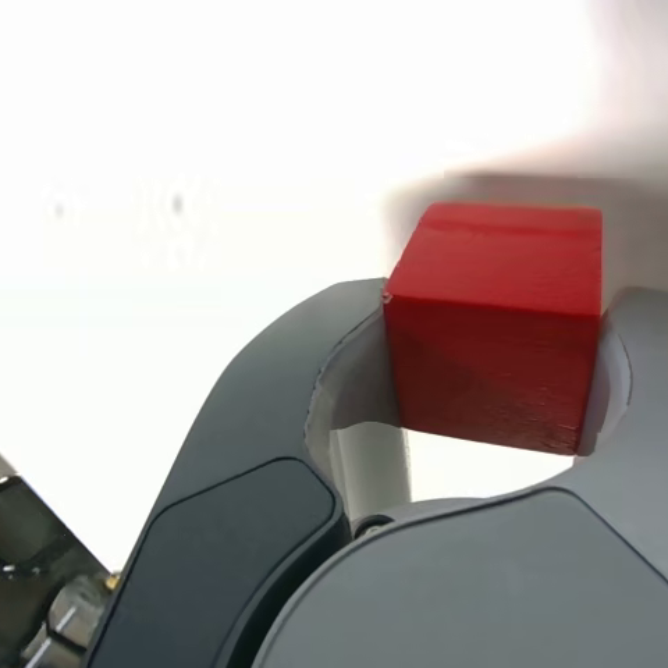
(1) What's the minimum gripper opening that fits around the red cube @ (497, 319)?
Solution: 3.9 centimetres or so.
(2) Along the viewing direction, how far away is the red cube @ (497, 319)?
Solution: It's roughly 9.9 centimetres from the lens.
